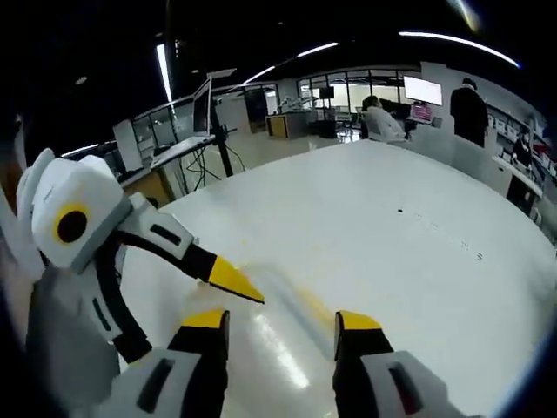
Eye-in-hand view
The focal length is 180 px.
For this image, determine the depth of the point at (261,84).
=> 185.0 inches
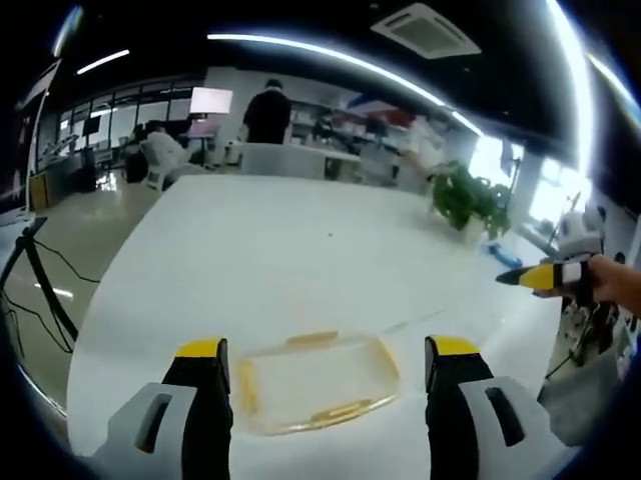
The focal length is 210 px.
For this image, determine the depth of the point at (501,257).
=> 25.0 inches
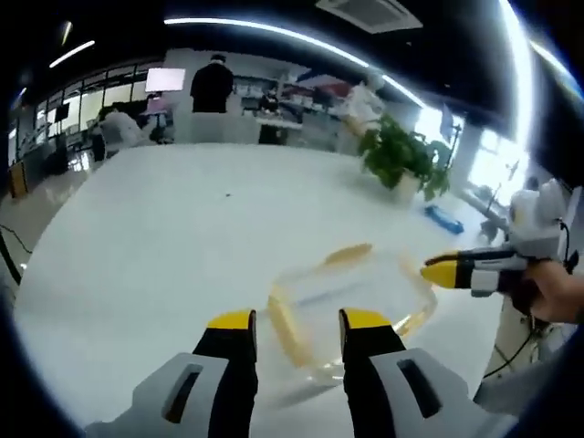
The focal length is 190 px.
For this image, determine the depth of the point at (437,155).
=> 21.8 inches
